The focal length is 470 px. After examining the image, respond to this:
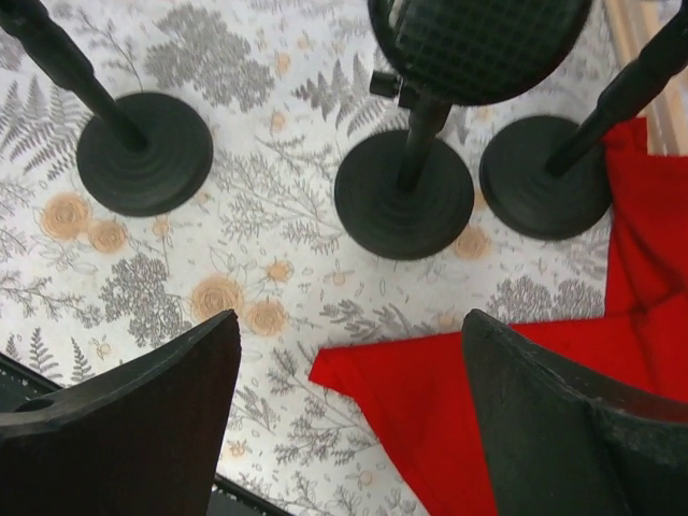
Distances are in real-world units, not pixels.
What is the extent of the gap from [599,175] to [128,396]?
15.32 inches

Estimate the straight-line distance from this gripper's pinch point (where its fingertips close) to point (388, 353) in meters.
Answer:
0.206

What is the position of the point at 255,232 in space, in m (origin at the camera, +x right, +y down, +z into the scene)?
(-0.072, -0.020, 0.380)

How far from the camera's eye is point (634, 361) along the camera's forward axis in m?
0.340

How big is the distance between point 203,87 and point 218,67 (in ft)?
0.078

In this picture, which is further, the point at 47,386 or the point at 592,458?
the point at 47,386

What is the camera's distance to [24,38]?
9.68 inches

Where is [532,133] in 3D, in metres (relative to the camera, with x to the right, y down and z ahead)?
(0.157, -0.103, 0.383)

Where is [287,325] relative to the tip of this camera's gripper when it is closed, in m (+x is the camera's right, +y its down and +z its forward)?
(-0.046, 0.032, 0.212)

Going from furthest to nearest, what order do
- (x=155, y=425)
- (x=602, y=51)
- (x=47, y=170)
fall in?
(x=602, y=51)
(x=47, y=170)
(x=155, y=425)

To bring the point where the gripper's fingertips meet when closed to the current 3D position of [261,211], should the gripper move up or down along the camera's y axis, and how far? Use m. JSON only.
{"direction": "up", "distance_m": 0.058}

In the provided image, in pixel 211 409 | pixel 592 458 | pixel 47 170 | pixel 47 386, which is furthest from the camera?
pixel 47 170

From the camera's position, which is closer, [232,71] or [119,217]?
[119,217]

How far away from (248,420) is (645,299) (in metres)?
0.311

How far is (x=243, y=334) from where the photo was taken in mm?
360

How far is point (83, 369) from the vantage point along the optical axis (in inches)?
13.94

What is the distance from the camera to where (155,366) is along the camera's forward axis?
0.097 m

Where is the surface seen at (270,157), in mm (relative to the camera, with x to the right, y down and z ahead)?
(-62, -85, 396)

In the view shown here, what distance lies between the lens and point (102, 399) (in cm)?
7.9

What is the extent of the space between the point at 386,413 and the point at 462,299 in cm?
10.6

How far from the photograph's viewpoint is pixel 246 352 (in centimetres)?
35.7

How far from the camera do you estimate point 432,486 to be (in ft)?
1.076

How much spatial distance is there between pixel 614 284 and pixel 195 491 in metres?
0.360

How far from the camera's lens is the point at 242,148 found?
399 millimetres

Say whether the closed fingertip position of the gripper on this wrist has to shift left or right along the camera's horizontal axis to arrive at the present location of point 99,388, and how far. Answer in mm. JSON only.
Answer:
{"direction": "left", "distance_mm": 47}

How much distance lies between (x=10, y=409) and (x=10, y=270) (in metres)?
0.108

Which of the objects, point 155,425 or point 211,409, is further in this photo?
point 211,409
